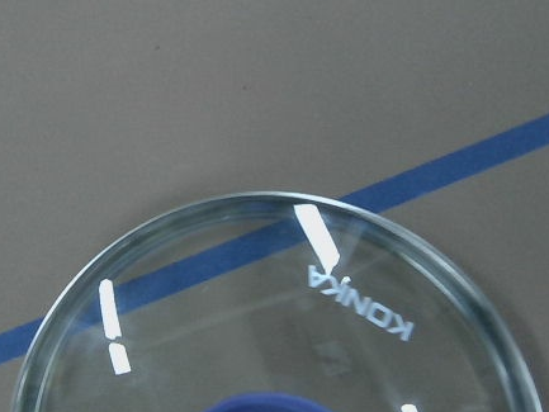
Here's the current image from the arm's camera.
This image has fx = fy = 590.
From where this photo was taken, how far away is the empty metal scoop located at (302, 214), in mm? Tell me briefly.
The camera can't see the empty metal scoop from here.
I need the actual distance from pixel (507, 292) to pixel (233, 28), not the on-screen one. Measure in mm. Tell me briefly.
They're about 136 mm apart.
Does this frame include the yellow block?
No.
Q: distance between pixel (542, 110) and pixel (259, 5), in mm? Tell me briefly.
Close to 109 mm.
